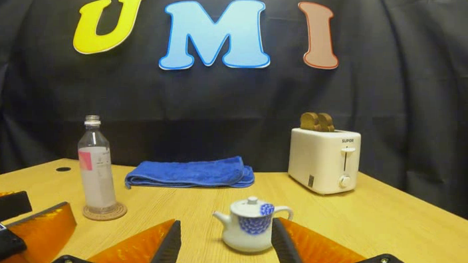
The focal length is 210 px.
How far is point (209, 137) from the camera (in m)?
0.666
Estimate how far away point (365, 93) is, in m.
0.655
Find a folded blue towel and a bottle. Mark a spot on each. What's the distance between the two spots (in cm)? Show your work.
Folded blue towel: at (191, 173), depth: about 56.0 cm
Bottle: at (96, 173), depth: about 30.4 cm
Difference across the image: about 13.3 cm
Depth difference = 56.0 - 30.4 = 25.6 cm
Straight-line distance = sqrt(difference across the image^2 + depth difference^2) = sqrt(13.3^2 + 25.6^2) = 28.8 cm
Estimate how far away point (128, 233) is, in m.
0.286
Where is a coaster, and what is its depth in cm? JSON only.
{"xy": [104, 212], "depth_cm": 32.5}
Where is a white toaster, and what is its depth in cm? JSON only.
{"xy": [324, 159], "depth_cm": 44.3}
